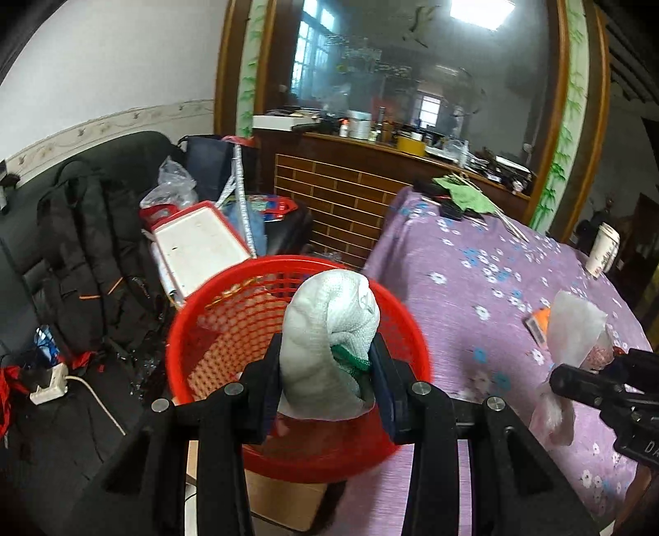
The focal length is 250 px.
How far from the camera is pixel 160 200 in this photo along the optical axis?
2.321ft

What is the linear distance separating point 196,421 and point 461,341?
26.4cm

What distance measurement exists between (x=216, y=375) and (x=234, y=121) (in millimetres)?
1323

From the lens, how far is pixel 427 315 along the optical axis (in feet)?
0.900

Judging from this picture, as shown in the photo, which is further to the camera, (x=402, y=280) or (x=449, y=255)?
(x=449, y=255)

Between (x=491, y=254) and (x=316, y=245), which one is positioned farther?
(x=316, y=245)

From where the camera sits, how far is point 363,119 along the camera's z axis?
0.845 meters

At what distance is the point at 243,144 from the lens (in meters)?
0.941

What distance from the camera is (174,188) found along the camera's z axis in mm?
728

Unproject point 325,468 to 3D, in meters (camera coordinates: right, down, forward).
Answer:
(-0.001, 0.112, 0.115)

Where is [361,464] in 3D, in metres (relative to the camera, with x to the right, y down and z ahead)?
(0.020, 0.113, 0.118)

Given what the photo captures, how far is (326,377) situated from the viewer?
0.091 metres

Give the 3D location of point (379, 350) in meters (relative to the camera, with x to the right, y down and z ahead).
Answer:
(0.022, 0.032, 0.103)

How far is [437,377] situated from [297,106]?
124.5 cm

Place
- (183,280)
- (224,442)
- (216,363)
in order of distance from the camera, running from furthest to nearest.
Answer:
1. (183,280)
2. (216,363)
3. (224,442)

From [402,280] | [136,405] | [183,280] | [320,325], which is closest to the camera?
[320,325]

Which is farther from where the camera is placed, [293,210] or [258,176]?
[258,176]

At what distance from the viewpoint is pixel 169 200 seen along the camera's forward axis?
0.729 metres

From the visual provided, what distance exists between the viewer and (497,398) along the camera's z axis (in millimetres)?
64

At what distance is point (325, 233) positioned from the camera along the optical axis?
1109mm

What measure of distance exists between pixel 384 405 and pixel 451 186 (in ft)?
2.162

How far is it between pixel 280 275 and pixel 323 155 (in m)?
0.814

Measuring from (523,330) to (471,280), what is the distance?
0.116 metres
